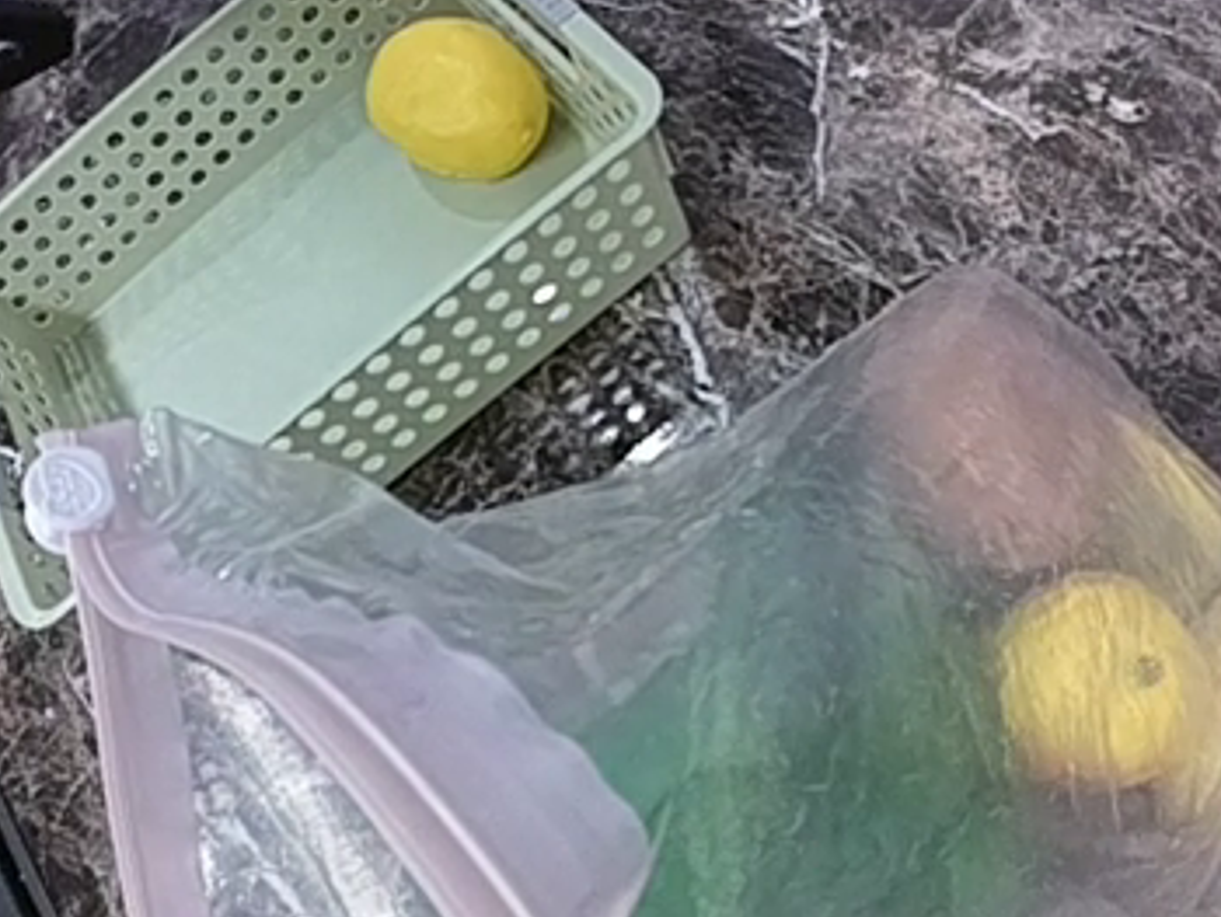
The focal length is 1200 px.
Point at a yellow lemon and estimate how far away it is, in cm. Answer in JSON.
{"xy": [451, 95], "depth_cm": 46.7}
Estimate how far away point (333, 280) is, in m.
0.512
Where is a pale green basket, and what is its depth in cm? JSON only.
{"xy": [228, 256], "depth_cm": 54.1}
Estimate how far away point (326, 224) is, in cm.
52.7
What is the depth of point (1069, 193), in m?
0.413
